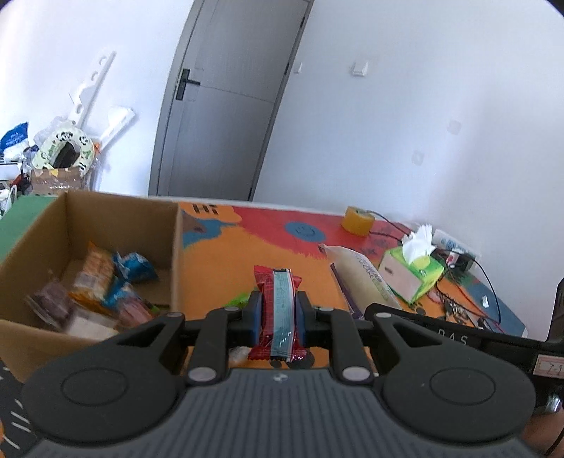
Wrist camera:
**Question:** Need the closer of the cardboard box at (x=123, y=215) and the green tissue box at (x=412, y=275) to the camera.
**Answer:** the cardboard box

**Question:** From this vantage point, how far off is the colourful mat at (x=267, y=242)? No need to be exact.
**Answer:** 50 cm

**Question:** Which object lies further away from the lens, the yellow tape roll at (x=358, y=220) or the green wrapper at (x=238, y=299)?
**Answer:** the yellow tape roll

**Question:** From the camera's point of view, is the spot at pixel (x=271, y=190) more than 350 cm away?
**Answer:** no

**Question:** Need the closer of the spot at pixel (x=226, y=389) and the spot at pixel (x=410, y=213) to the camera.
**Answer:** the spot at pixel (x=226, y=389)

